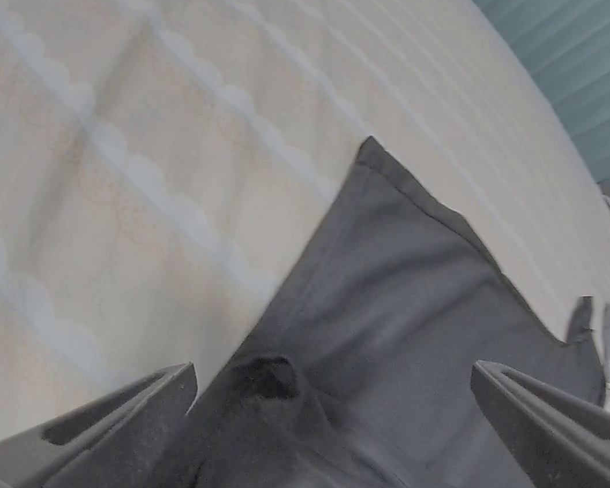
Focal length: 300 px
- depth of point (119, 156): 13.5 cm
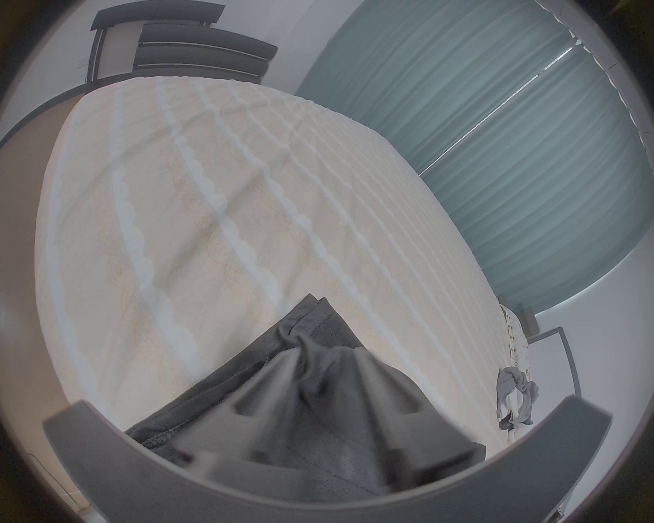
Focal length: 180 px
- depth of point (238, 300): 12.3 cm
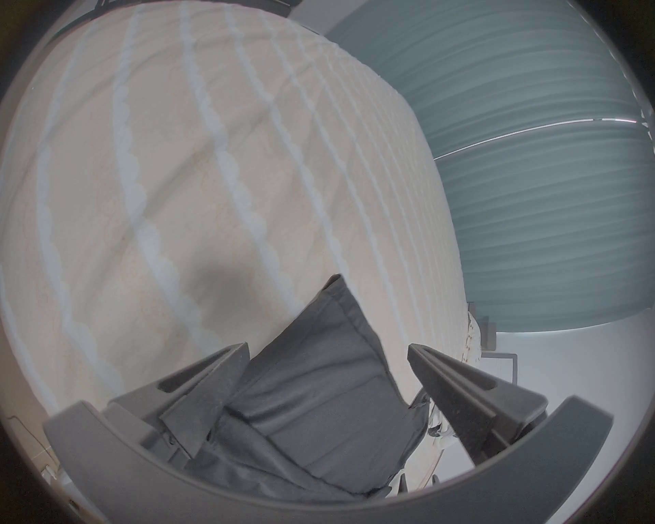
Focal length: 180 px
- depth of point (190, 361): 9.5 cm
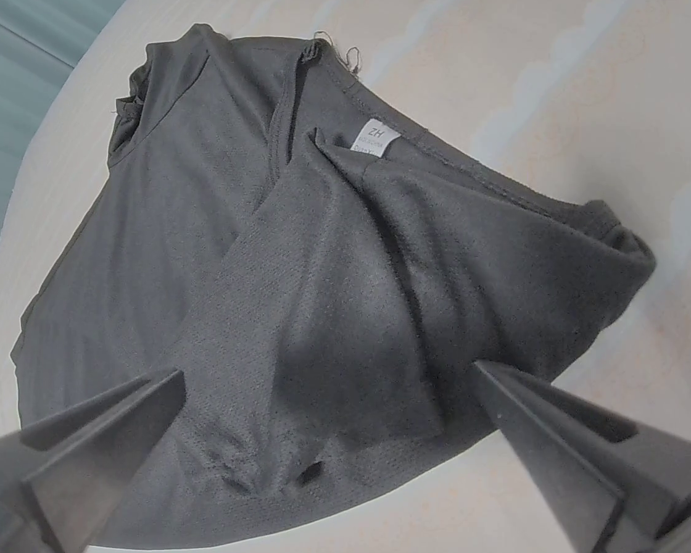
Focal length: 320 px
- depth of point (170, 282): 18.5 cm
